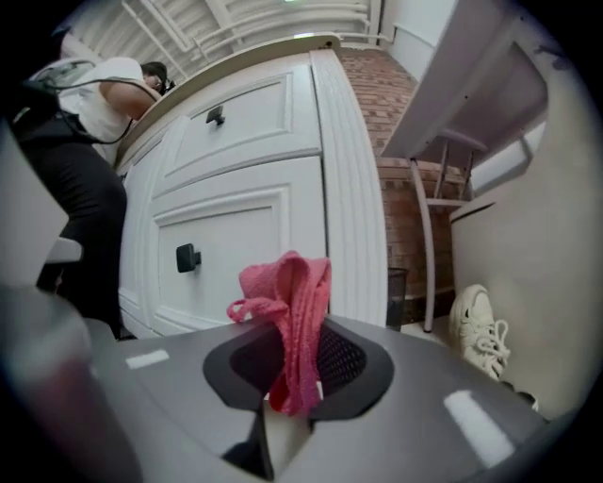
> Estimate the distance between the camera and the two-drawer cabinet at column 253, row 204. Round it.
I'd say 5 inches.
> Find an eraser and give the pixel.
There isn't an eraser in this view.
